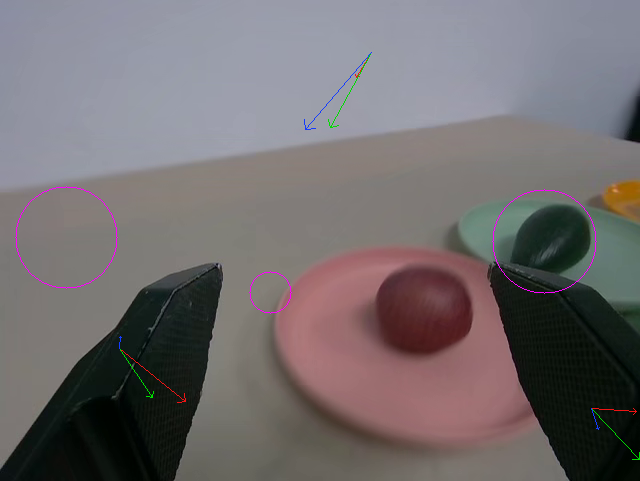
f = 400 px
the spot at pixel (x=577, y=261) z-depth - 331 mm
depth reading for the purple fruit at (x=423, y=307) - 250 mm
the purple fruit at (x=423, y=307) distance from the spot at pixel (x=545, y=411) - 173 mm
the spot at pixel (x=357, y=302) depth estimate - 319 mm
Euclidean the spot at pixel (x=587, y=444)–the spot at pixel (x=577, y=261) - 317 mm
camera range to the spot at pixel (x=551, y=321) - 76 mm
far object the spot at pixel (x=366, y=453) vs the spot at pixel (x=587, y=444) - the spot at pixel (x=366, y=453)
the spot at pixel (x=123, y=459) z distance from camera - 60 mm
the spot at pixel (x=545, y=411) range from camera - 78 mm
